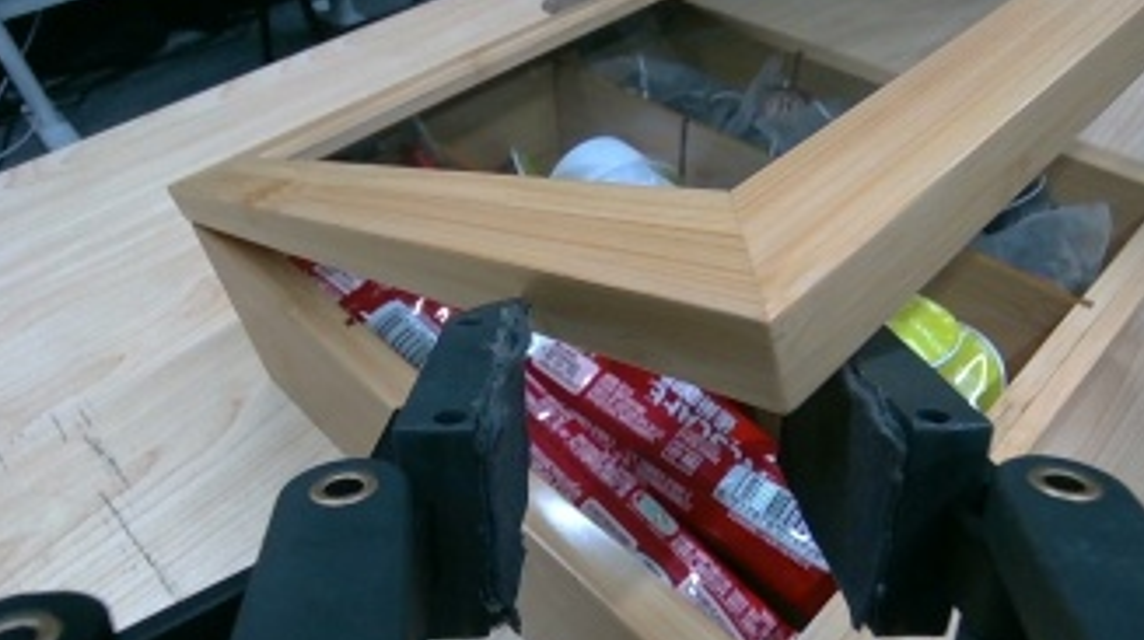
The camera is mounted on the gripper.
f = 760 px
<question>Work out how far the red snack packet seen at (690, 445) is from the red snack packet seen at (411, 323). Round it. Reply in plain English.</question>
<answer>Around 8cm.</answer>
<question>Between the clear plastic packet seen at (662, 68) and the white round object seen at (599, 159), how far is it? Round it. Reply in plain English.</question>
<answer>approx 6cm</answer>
